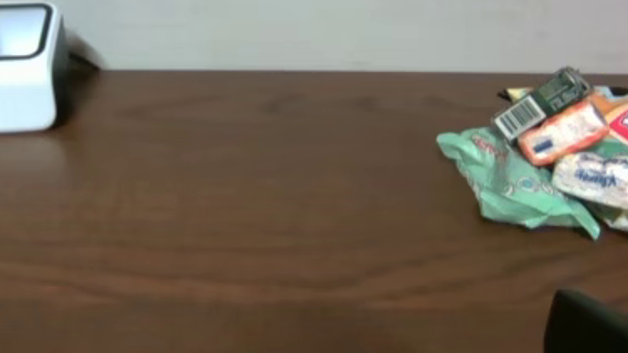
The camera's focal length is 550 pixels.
Question: Going by depth from the camera, is pixel <22, 343> the nearer one relative to pixel <379, 32>?
Answer: Yes.

Question: Pixel <612, 179> and pixel <2, 67>: distance? I need it in inches.
Answer: Around 18.5 inches.

Question: Report the depth value at pixel <208, 298>. I need it in inches.
Answer: Around 12.6 inches.

Question: Am I right that pixel <2, 67> is closer to the camera than pixel <382, 328>, or not?
Answer: No.

